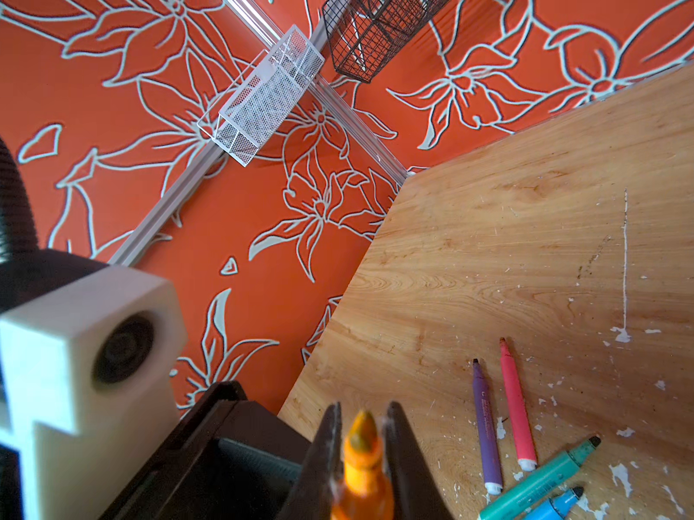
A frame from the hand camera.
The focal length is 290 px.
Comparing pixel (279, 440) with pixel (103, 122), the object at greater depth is pixel (103, 122).
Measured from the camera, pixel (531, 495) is 9.3 in away.
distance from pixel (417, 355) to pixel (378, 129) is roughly 23.5 in
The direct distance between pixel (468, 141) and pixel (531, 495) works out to 24.8 in.
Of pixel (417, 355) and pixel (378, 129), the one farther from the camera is pixel (378, 129).
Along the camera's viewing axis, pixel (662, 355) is 8.8 in out.
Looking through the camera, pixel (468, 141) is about 26.1 in away.
